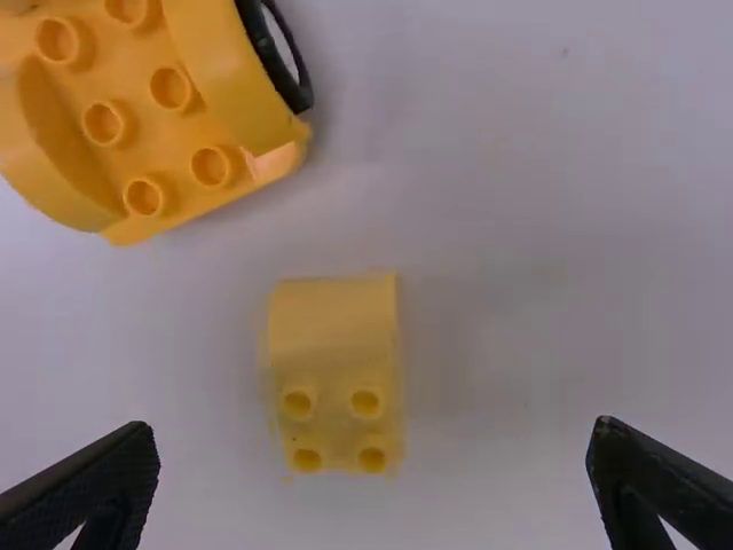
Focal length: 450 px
<question>Please give the horizontal and the vertical move that line up the jaws with the block seen at (332, 372). No need to be exact.</question>
<answer>9 millimetres to the left, 8 millimetres up.</answer>
<question>In the approach direction, what's the distance between the fingertips and the block seen at (332, 372)?
Options: 14 millimetres | 31 millimetres</question>
<answer>14 millimetres</answer>
